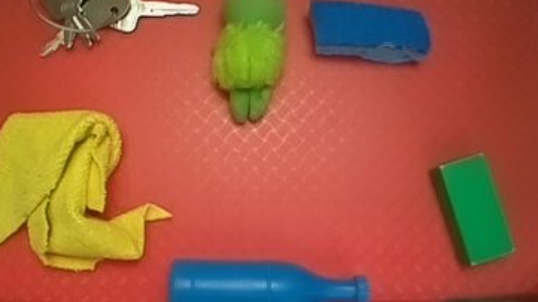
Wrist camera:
Query: What is the longest measurement of the green block?
A) 0.255 metres
B) 0.126 metres
C) 0.062 metres
D) 0.515 metres
Result: C
Query: How wide must the gripper open to fit around the green block?
A) 0.035 metres
B) 0.018 metres
Result: A
Query: The blue bottle — depth?
A) 0.176 metres
B) 0.271 metres
Result: B
